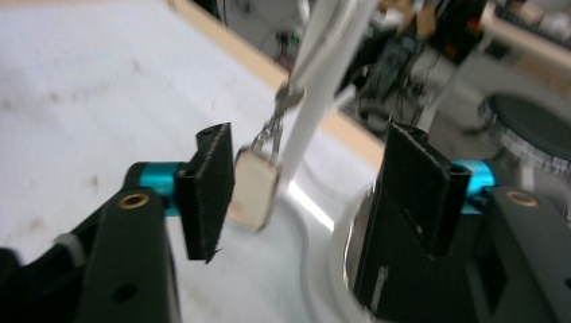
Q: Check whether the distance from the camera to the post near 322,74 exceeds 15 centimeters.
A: Yes
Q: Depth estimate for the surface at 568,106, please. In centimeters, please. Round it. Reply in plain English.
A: Along the camera's viewing axis, the surface at 568,106 is 151 centimeters out.
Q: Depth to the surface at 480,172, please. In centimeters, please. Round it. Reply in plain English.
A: The camera sees the surface at 480,172 at a depth of 8 centimeters.
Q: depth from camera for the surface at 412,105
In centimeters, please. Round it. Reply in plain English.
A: Looking through the camera, the surface at 412,105 is about 170 centimeters away.
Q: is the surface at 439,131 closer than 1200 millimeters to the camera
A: No
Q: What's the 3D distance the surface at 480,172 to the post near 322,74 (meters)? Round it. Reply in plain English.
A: The segment joining the surface at 480,172 and the post near 322,74 has a length of 0.15 meters.
